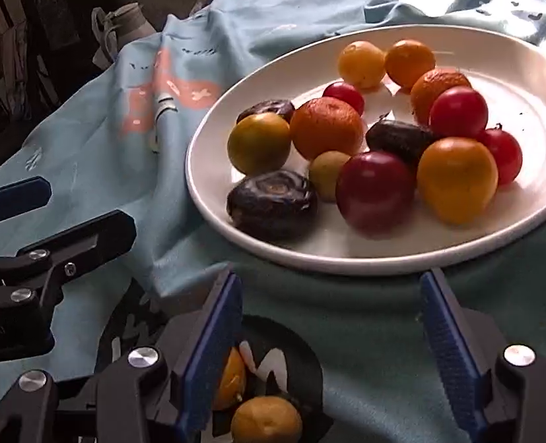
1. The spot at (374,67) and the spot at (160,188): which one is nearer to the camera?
the spot at (160,188)
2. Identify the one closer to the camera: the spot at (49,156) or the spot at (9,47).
the spot at (49,156)
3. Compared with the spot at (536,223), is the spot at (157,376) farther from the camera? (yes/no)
no
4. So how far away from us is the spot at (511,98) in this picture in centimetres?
23.2 centimetres
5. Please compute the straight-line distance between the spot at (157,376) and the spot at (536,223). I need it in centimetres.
14.3 centimetres
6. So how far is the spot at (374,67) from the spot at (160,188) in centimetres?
17.7 centimetres
